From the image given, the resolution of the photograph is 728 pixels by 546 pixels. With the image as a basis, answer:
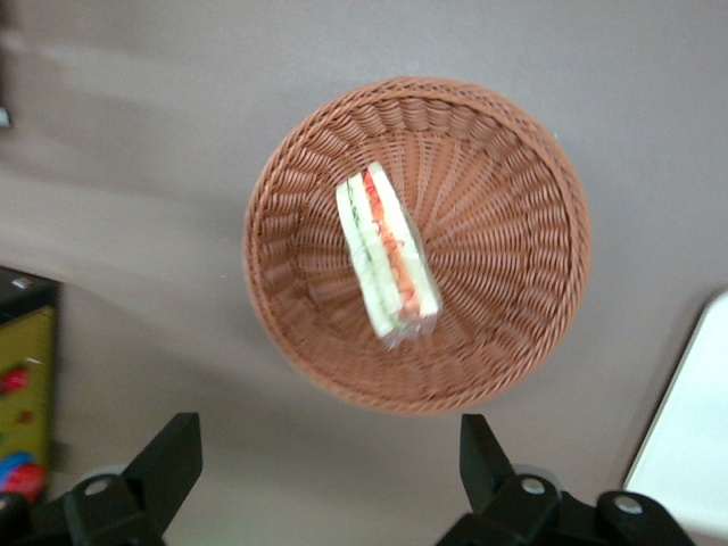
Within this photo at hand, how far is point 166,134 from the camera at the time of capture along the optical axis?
1.366 ft

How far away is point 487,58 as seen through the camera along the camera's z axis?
38.0cm

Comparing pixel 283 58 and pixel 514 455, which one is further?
pixel 514 455

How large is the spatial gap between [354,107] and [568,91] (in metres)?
0.19

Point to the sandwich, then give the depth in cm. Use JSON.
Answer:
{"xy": [387, 267], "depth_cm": 32.9}

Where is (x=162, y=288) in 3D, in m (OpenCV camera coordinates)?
(-0.214, 0.010, 0.459)

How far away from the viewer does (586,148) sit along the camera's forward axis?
0.39 metres

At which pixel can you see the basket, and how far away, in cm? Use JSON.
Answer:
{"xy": [523, 171], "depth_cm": 37.1}

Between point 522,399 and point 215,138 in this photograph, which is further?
point 522,399

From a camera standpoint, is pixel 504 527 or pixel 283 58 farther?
pixel 283 58

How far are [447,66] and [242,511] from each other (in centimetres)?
53.6

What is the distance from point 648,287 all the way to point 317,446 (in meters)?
0.38

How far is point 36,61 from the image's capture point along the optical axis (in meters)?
0.41

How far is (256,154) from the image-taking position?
1.364 ft

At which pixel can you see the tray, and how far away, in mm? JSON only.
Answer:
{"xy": [694, 432], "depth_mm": 459}

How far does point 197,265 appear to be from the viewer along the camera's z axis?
0.45 m

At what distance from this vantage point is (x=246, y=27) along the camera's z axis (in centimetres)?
38.7

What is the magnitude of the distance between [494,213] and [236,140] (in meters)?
0.25

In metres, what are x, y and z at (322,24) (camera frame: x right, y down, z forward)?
(-0.039, -0.222, 0.382)

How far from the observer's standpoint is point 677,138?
387 millimetres
